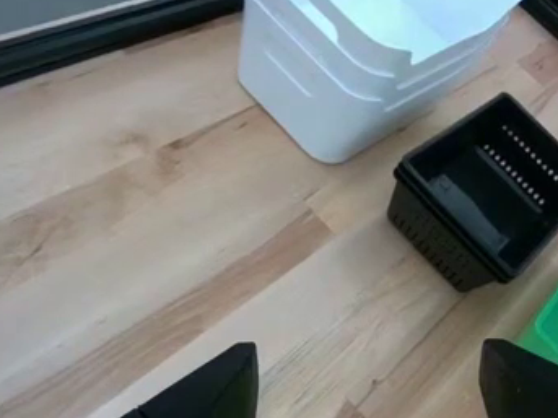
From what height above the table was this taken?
31.6 centimetres.
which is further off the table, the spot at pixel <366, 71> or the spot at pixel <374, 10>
The spot at pixel <366, 71>.
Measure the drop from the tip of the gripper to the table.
22.0 centimetres.
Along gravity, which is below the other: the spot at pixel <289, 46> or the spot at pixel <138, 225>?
The spot at pixel <138, 225>.
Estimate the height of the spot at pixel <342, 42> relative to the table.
10.8 centimetres.
